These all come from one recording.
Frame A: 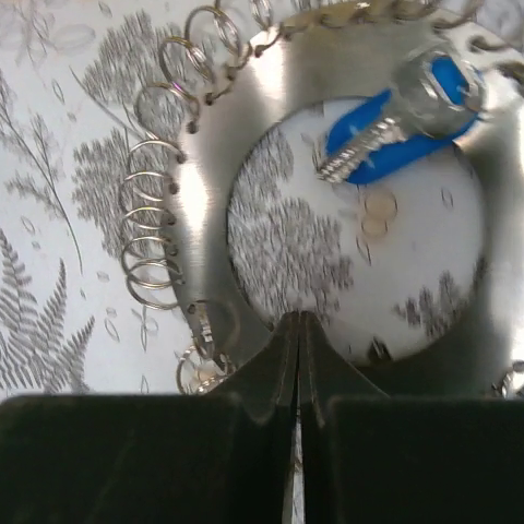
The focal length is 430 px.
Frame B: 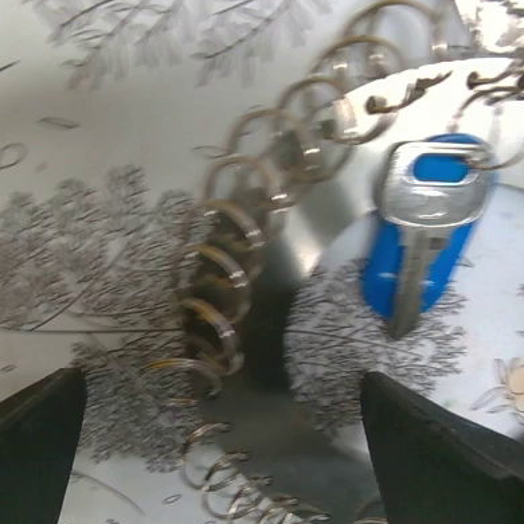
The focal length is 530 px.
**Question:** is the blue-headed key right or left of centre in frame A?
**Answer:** right

